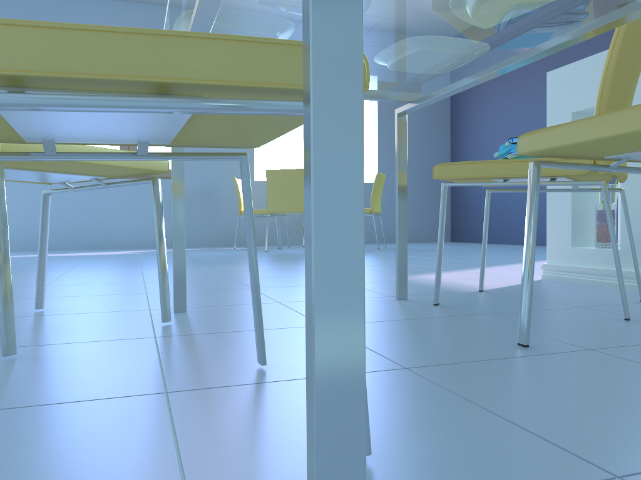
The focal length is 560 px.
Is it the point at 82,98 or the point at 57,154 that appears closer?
the point at 82,98

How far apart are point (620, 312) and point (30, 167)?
135 centimetres

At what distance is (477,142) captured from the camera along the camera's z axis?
630cm

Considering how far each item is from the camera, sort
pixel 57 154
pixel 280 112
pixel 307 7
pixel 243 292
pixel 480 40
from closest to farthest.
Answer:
pixel 307 7 → pixel 280 112 → pixel 57 154 → pixel 480 40 → pixel 243 292

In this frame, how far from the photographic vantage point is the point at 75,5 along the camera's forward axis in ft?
17.9

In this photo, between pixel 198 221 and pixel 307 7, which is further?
pixel 198 221

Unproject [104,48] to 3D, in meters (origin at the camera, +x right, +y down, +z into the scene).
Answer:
(-0.17, -0.15, 0.43)

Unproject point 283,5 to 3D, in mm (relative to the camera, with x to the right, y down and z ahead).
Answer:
(-60, -383, 904)

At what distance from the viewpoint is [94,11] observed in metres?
5.51

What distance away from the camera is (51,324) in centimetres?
126

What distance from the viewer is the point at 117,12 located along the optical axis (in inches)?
220

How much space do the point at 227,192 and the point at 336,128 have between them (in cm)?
577

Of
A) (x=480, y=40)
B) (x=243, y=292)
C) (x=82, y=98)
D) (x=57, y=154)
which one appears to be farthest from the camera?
(x=243, y=292)

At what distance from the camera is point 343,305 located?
0.31 meters

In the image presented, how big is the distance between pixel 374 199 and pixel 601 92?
12.6ft

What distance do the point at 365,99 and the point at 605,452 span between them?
3.67ft

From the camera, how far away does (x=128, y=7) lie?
5614mm

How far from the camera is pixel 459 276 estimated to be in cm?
232

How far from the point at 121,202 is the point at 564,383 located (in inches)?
214

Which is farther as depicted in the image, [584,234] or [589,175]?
[584,234]

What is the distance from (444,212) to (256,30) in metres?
0.71

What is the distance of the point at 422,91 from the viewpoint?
150 centimetres

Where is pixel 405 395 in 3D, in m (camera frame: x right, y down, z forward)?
(0.11, 0.20, 0.71)
